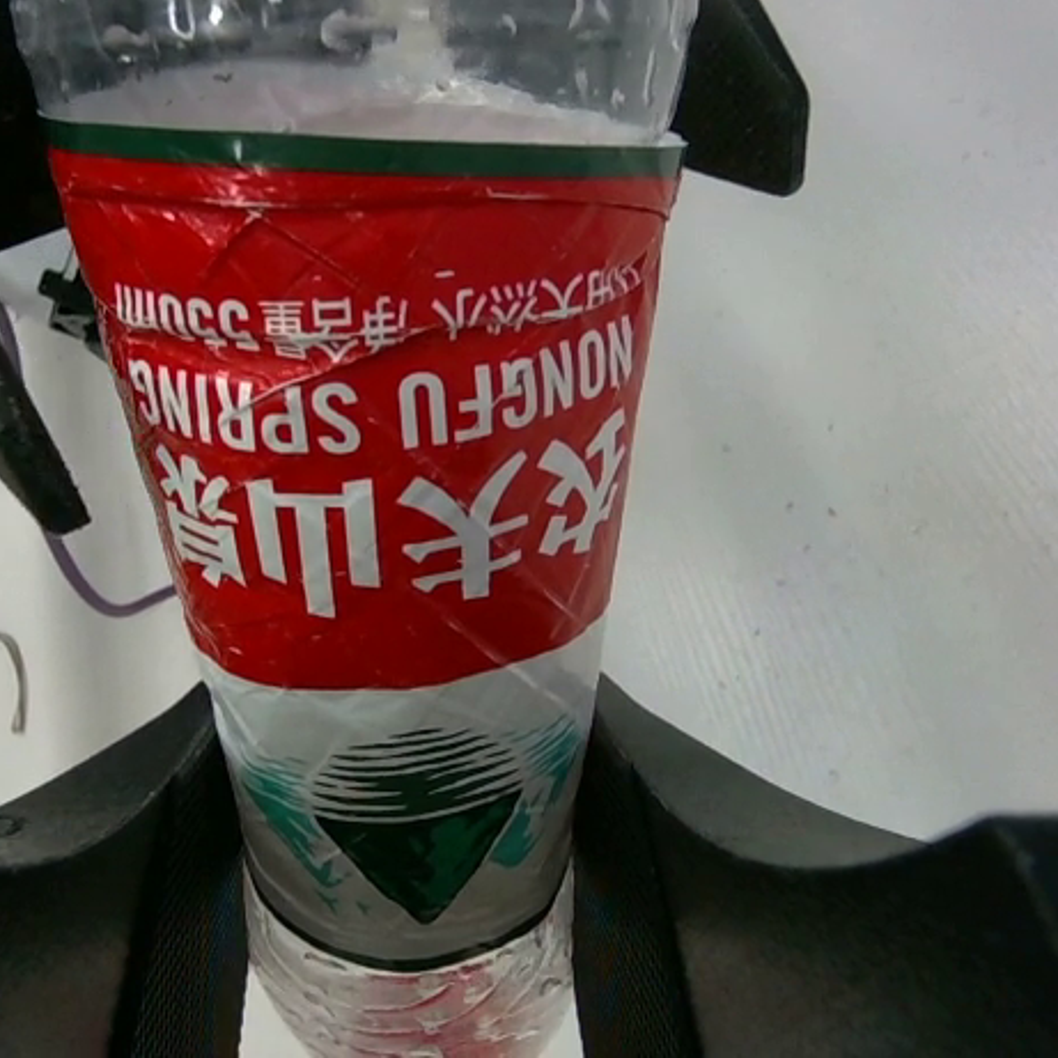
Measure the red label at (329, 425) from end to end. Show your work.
Real size ≈ 4.4 cm
Edge pixels: (129, 416), (629, 439)
Size in pixels = √((629 − 129)² + (439 − 416)²) = 501 px
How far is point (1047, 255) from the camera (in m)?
0.311
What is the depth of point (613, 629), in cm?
37.6
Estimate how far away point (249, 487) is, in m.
0.073
